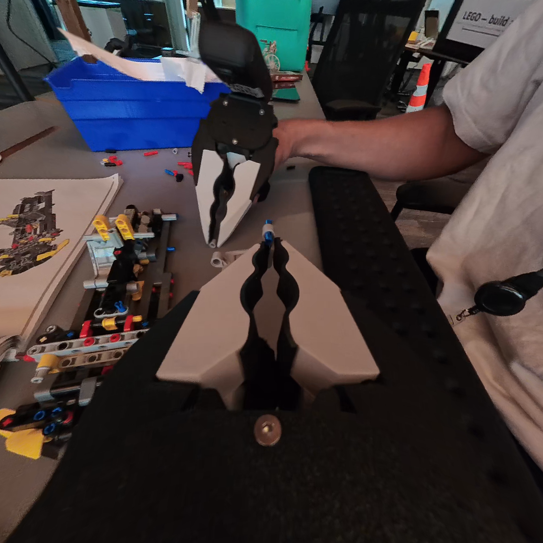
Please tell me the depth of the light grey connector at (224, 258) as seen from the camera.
15.2 centimetres from the camera.
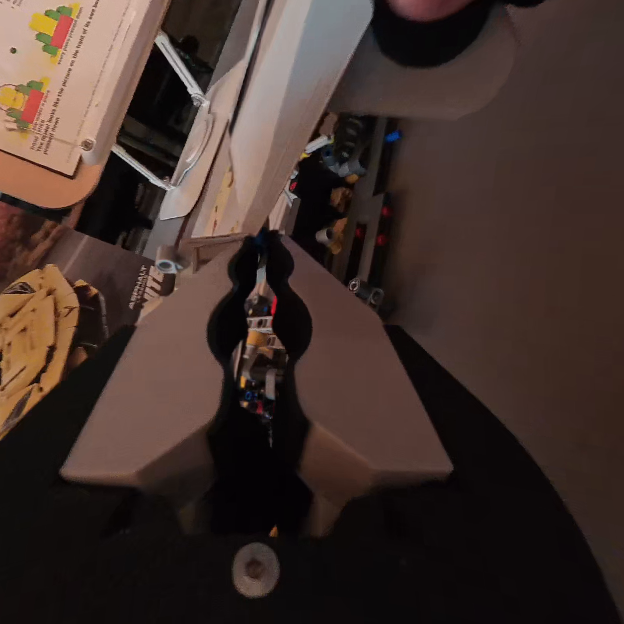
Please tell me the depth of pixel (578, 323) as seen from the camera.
13.6 centimetres from the camera.
